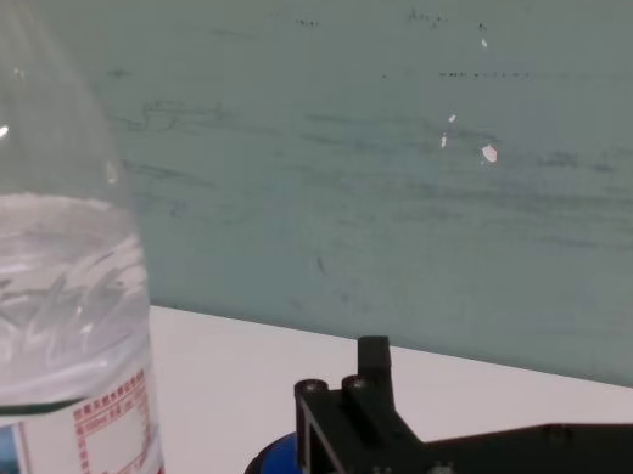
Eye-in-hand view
Quick one: depth of the bottle at 50,311 in centimetres? Reply in plain English. Answer: 14.6 cm from the camera.
From where this photo was taken, how far away is the surface at 432,436 in centimetres? Reply in plain English. Answer: 35.3 cm or so.
From the surface at 194,249, how far is the bottle at 50,311 in centimetres? Reply in plain English. Answer: My estimate is 36.2 cm.
Tell me the distance from the viewpoint to the surface at 246,434. [centimetres] Reply in plain English. Answer: Somewhere near 36.1 cm.
Figure out whether the surface at 548,405 or the surface at 404,436 is nearer the camera. Reply in plain English. Answer: The surface at 404,436 is nearer.
What's the z-distance of the surface at 194,249 from the camera in centimetres? Reply in plain English. Answer: Roughly 50.7 cm from the viewpoint.
So how far away from us is the surface at 598,400 in this picture in centimetres? Reply in plain English. Answer: It's roughly 38.1 cm from the lens.
